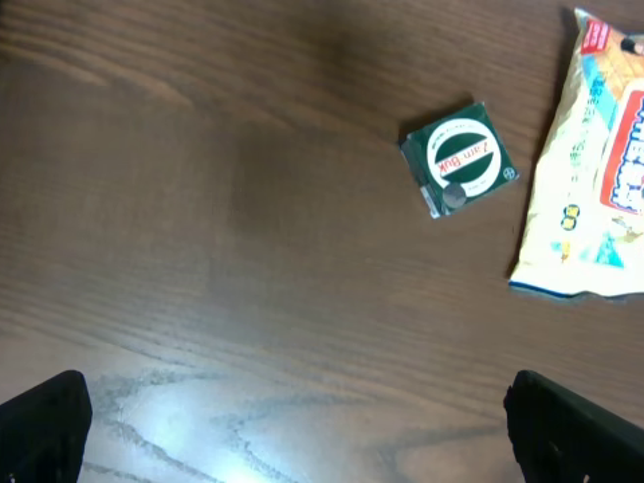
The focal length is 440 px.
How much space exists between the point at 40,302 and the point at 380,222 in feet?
0.792

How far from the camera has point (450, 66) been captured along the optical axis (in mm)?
342

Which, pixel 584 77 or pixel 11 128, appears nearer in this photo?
pixel 11 128

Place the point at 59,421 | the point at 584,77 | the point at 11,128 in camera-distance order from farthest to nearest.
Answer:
the point at 584,77 → the point at 11,128 → the point at 59,421

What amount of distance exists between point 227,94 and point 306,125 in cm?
6.1

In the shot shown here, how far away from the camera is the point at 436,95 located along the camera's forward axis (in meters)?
0.338

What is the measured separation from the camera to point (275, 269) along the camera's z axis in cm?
30.8

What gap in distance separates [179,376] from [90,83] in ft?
0.698

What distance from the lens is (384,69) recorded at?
0.333m

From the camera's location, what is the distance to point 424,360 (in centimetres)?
32.2

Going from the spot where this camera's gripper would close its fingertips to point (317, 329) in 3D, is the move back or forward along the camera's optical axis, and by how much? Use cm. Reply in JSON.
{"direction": "forward", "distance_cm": 21.5}

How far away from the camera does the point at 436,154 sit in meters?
0.307

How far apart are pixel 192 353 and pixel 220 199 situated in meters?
0.109

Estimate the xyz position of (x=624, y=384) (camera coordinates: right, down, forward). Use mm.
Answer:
(233, 110, 348)

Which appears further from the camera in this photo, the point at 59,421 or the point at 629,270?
the point at 629,270

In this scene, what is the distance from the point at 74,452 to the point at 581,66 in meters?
0.373

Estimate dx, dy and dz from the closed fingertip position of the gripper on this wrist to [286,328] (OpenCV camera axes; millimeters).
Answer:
(-19, 27, 212)

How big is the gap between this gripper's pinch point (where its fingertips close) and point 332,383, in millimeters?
225

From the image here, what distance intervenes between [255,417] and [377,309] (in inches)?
4.52

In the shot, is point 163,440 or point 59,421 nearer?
point 59,421

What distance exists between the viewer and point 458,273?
33.1 centimetres

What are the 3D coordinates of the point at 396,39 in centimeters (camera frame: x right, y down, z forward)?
(5.6, -15.4, 33.6)

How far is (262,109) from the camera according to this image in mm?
314

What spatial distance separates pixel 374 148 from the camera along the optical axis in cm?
32.7

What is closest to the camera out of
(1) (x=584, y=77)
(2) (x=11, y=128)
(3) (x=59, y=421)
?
(3) (x=59, y=421)

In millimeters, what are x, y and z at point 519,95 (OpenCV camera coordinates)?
(155, -114, 350)

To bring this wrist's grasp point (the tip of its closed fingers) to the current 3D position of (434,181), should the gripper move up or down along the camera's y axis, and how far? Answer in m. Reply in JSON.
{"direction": "up", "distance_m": 0.075}
